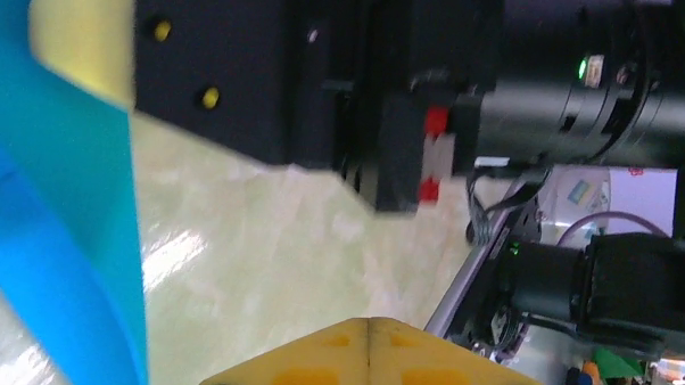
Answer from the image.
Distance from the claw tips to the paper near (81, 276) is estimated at 0.09 m.
